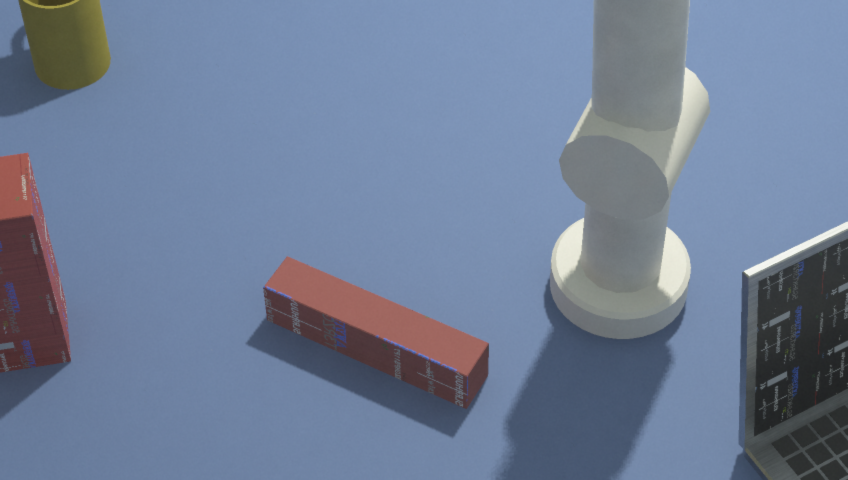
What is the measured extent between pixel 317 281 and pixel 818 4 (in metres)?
0.608

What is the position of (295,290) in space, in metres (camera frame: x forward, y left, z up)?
(1.553, 0.106, -0.042)

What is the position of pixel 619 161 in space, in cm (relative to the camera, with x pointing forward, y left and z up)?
(142.0, -14.8, 5.9)

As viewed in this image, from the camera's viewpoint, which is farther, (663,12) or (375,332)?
(375,332)

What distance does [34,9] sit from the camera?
5.556 feet

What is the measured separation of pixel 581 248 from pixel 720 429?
0.620 ft

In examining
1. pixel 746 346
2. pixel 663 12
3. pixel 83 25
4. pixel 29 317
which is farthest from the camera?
pixel 83 25

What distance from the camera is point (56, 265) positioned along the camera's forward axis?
1566 mm

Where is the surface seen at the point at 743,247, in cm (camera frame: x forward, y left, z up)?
(163.8, -27.9, -0.7)

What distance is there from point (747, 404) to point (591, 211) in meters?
0.198

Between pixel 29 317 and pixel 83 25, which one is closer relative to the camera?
pixel 29 317

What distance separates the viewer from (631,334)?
61.68 inches

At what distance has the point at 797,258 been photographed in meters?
1.385

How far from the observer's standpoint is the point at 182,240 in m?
1.649

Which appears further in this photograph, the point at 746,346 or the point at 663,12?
the point at 746,346

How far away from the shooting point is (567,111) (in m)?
1.744

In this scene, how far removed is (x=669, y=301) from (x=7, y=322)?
542mm

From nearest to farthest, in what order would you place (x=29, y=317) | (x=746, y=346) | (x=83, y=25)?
(x=746, y=346)
(x=29, y=317)
(x=83, y=25)

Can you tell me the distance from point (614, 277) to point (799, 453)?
0.207m

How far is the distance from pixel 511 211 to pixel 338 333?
216mm

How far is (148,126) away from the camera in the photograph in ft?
5.699

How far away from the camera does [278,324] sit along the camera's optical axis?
1.586 m

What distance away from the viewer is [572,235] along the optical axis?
63.11 inches
